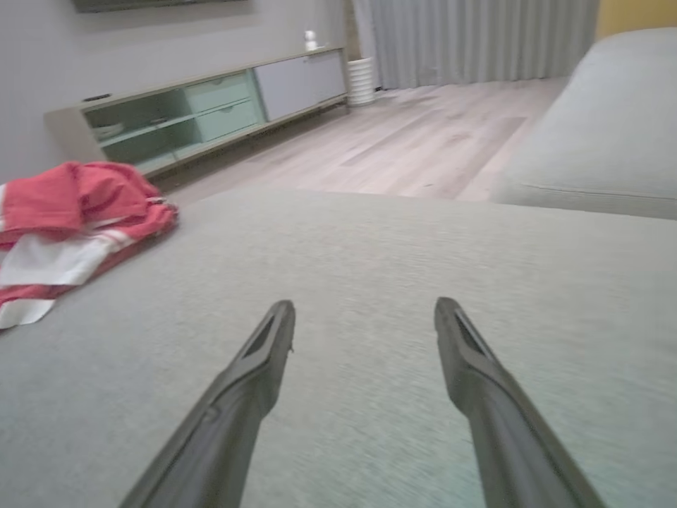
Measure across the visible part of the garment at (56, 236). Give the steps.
Physical span ≈ 12.1 cm
Endpoints: (35, 176), (74, 287)
Apparent span = √((74 - 35)² + (287 - 176)²) = 118 px
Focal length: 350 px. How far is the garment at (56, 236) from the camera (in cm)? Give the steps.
Distance from the camera = focal length × physical span / apparent span = 350 × 12.1 / 118 = 35.9 cm
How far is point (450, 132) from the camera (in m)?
1.957
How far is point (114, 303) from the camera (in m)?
0.307
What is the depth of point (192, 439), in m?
0.064
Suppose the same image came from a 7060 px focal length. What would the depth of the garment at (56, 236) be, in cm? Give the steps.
Distance from the camera = focal length × physical span / apparent span = 7060 × 12.1 / 118 = 723.9 cm
